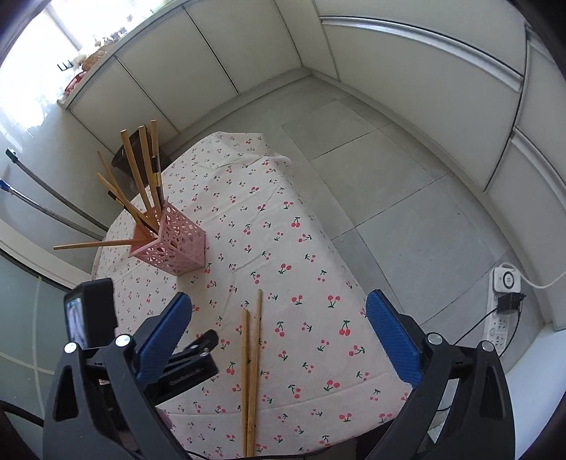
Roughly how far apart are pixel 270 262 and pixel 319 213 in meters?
0.350

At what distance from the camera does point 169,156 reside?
113.1 centimetres

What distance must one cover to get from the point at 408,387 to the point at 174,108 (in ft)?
4.380

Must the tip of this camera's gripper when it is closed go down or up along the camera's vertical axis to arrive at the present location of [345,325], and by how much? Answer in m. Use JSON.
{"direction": "down", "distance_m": 0.062}

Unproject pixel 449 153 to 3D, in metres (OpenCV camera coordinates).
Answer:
(0.458, -0.217, 0.423)

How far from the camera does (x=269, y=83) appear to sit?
101.6 centimetres

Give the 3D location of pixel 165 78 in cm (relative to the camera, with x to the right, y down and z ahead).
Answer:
(-57.0, -77.9, 77.3)

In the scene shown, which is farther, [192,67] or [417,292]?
[192,67]

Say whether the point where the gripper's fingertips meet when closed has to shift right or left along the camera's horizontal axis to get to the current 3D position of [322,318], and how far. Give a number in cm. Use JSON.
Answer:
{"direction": "right", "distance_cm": 4.7}

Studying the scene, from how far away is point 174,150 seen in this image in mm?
1136

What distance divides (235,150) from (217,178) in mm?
75

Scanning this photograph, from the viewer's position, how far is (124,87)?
0.699m

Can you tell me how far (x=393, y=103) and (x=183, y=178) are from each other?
2.167 feet

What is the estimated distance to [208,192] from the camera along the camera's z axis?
0.393m

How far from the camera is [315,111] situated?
83.7cm

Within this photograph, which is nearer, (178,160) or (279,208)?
(279,208)

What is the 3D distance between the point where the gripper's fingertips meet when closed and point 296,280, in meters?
0.135

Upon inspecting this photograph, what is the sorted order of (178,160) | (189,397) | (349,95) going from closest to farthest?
1. (189,397)
2. (178,160)
3. (349,95)

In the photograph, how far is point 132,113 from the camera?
2.742ft

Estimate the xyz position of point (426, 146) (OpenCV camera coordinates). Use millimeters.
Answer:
(478, -284, 546)

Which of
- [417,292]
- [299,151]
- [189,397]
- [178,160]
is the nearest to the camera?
[189,397]

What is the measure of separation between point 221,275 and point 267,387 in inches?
6.66

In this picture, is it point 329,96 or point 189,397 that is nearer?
point 189,397

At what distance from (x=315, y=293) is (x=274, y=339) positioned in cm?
7.4

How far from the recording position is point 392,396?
0.157 m

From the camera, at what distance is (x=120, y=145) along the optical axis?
3.070 feet

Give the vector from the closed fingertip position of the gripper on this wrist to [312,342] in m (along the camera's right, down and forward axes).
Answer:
(0.036, 0.084, 0.090)
